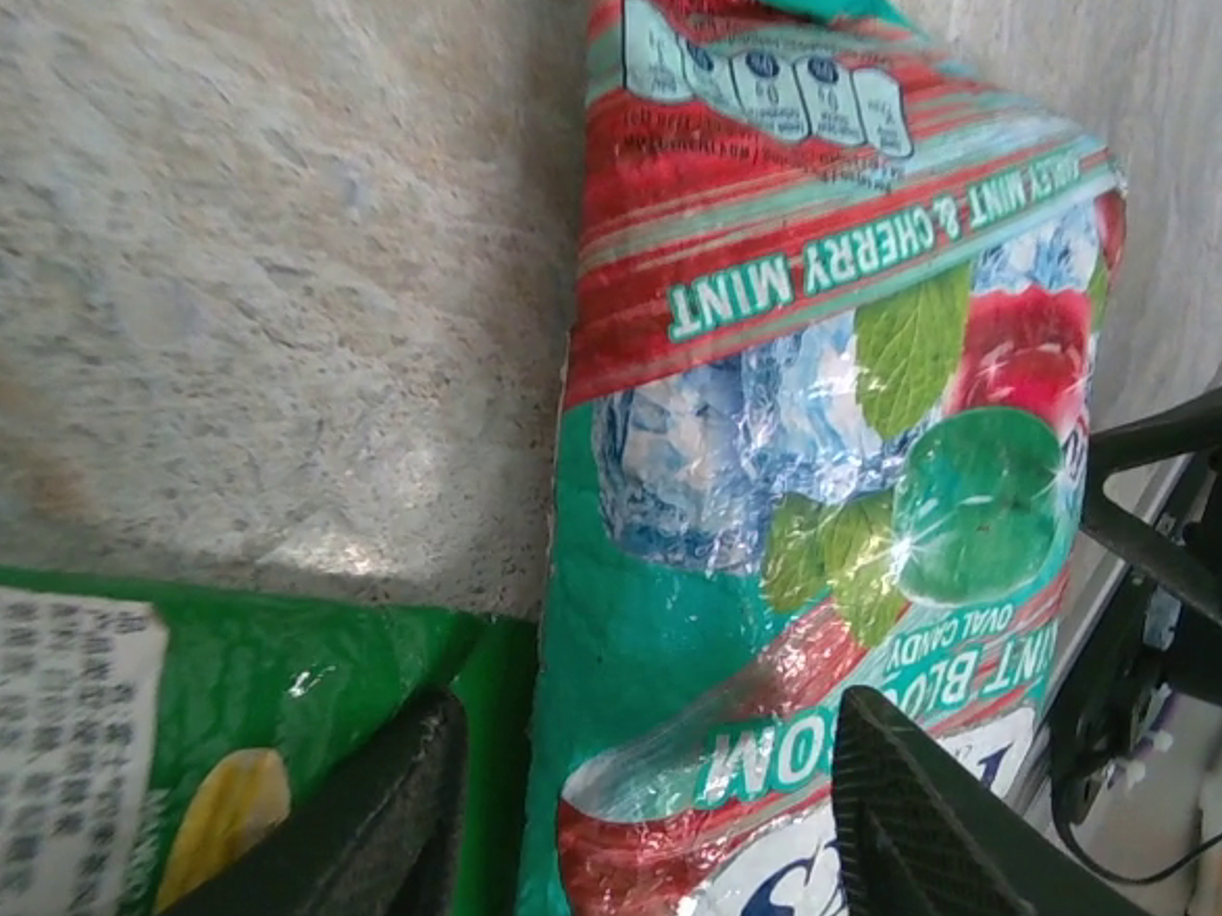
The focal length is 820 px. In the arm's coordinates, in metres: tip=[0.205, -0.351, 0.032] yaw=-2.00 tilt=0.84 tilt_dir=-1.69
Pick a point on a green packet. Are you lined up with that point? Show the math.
Green packet: pixel (163, 760)
Going straight down, the gripper lands at: (650, 732)
Error right in the picture ≈ -0.049 m
Error up in the picture ≈ 0.020 m, after correcting for the viewing angle (in raw pixels, the point is below the landing spot)
Picture right, in the arm's axes = (cos(yaw), sin(yaw)) = (cos(-2.00), sin(-2.00)) = (-0.416, -0.909)
Picture up, in the arm's axes = (-sin(yaw), cos(yaw)) = (0.909, -0.416)
Move = error right · picture right + error up · picture up = -0.049 · (-0.416, -0.909) + 0.020 · (0.909, -0.416) = (0.039, 0.036) m
New position = tip + move = (0.205, -0.351) + (0.039, 0.036) = (0.244, -0.315) m
Distance to move = √(0.039² + 0.036²) = 0.053 m
Lined up (within 0.02 m)? 0.053 ≥ 0.02, so no
